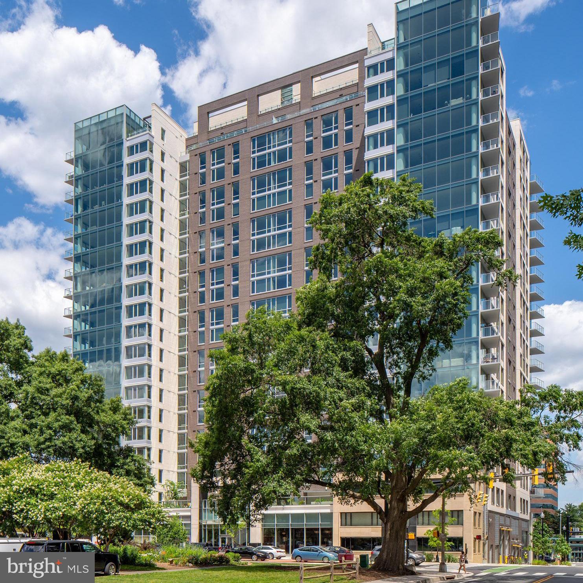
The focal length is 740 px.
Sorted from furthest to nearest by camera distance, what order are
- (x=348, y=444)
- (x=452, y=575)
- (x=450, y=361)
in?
(x=450, y=361) > (x=452, y=575) > (x=348, y=444)

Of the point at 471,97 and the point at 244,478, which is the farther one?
the point at 471,97

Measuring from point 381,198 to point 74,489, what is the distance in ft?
81.4

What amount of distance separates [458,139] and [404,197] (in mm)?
38487

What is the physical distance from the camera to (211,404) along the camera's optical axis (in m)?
43.7

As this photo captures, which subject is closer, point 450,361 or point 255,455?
point 255,455

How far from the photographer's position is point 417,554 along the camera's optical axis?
6519cm

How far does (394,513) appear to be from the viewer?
40.4 metres

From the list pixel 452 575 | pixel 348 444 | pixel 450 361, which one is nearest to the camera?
pixel 348 444

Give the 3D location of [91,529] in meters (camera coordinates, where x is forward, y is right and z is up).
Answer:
(42.84, -11.62, -13.81)

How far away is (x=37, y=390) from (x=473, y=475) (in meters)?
37.5

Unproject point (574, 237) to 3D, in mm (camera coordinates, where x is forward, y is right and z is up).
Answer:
(16641, 6383, 1223)

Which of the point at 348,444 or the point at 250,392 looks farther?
the point at 250,392

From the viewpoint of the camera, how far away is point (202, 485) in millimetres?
45938

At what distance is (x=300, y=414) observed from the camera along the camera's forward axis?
1516 inches

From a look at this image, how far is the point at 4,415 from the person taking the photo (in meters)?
57.2

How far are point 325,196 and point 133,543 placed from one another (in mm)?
38087

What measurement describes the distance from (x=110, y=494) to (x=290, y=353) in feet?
44.2

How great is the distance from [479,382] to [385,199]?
35.5 meters

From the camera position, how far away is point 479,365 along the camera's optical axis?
73.6 m

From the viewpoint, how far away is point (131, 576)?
36.7 m

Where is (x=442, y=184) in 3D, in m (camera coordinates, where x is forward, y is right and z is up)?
(78.00, 15.96, 11.26)

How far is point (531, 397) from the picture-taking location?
38.9 meters
